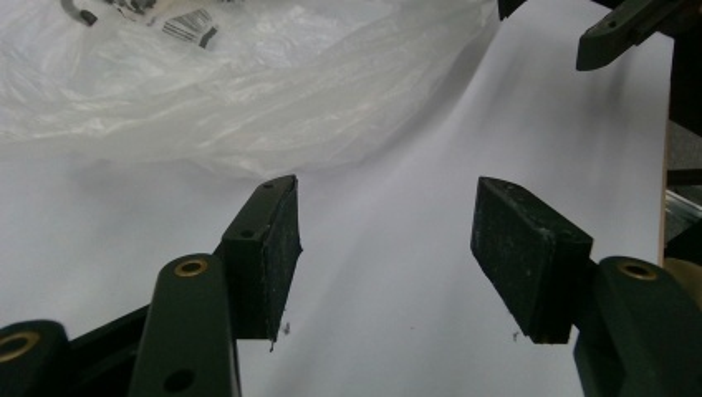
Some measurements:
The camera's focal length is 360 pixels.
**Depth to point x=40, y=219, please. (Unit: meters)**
0.166 meters.

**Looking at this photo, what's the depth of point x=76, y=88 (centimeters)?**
19.1 centimeters.

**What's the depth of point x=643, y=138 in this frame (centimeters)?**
27.6 centimeters.

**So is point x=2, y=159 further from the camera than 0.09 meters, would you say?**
Yes.

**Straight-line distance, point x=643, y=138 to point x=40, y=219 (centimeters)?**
39.2 centimeters.

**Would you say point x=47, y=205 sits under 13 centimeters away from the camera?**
No.

